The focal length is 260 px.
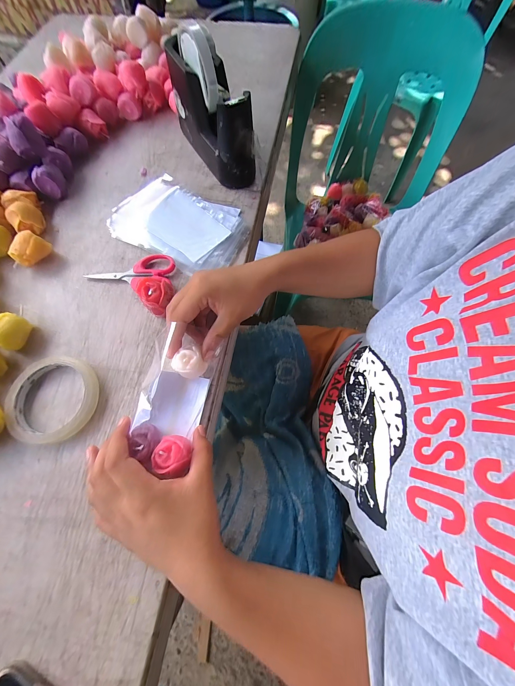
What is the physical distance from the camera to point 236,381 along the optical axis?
0.483m

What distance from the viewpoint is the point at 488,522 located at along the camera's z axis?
15.2 cm

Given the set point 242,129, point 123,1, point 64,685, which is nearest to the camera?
point 64,685

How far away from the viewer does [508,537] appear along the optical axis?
0.466ft

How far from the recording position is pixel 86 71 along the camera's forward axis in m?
0.438

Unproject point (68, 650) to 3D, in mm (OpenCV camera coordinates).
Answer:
(-160, 261, 217)

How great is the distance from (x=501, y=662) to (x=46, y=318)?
0.475 m

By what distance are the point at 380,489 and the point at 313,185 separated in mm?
1563

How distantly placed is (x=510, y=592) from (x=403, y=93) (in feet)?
5.027

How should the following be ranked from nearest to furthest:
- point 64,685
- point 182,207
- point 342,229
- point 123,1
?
point 64,685
point 182,207
point 342,229
point 123,1

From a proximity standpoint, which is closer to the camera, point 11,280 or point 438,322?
point 438,322

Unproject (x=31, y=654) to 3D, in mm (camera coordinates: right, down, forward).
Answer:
(-190, 263, 216)

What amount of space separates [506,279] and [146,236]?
37.8cm

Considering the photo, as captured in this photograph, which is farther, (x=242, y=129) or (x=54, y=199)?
(x=54, y=199)

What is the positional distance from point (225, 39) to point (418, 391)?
2.436 ft

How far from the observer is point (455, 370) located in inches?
7.63

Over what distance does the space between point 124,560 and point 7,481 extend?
14.7 cm

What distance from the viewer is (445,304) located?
0.217 metres

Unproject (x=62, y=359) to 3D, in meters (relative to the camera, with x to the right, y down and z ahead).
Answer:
(-0.219, 0.018, 0.289)

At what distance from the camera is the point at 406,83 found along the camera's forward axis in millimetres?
1008

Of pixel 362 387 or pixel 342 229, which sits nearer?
pixel 362 387

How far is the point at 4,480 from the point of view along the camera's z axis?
0.855 feet

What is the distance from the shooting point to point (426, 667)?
0.174m
